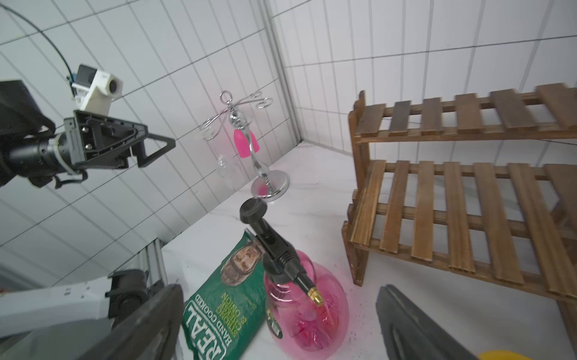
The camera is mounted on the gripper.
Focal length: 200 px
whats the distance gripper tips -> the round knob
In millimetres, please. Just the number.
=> 137
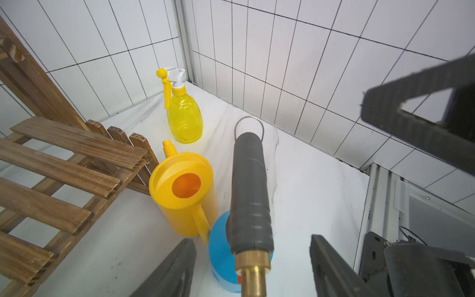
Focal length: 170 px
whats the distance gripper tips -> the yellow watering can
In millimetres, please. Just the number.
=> 183
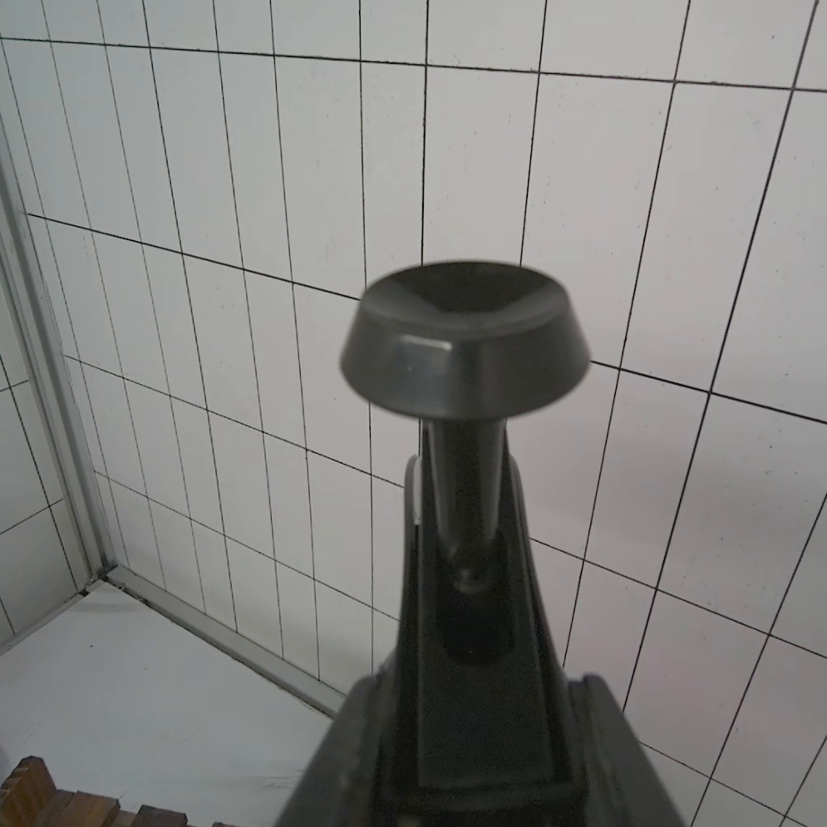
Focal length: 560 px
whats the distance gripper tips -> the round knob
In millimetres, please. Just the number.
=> 61
